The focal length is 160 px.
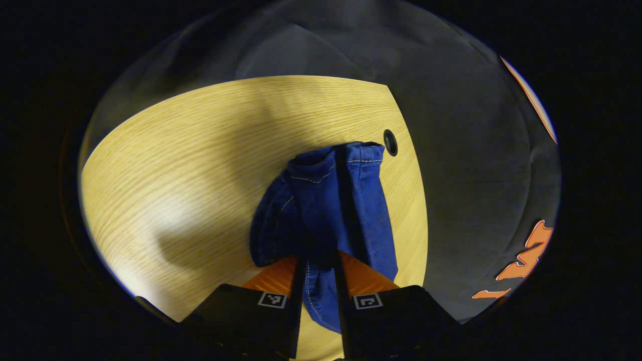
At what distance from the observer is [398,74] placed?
26.7 cm

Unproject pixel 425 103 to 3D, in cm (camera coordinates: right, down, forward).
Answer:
(24.7, -21.7, 27.4)

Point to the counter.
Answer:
(190, 165)

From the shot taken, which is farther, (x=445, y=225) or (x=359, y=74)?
(x=445, y=225)

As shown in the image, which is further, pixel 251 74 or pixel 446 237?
pixel 446 237

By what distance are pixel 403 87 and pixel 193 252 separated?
482 millimetres

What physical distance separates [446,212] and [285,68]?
0.61 meters

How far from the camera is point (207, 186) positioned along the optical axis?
0.10 meters

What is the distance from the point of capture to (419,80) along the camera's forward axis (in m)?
0.24

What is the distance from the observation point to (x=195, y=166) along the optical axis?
9.0 centimetres

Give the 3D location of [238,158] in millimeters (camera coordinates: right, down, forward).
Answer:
(-64, -22, 112)

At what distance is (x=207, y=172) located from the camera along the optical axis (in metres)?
0.10

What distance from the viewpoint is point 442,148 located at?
30.4 centimetres

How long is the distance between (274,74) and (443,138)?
44.4 cm

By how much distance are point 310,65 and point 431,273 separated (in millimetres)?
940

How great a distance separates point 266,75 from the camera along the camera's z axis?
292mm

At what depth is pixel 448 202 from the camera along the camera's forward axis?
34.5cm
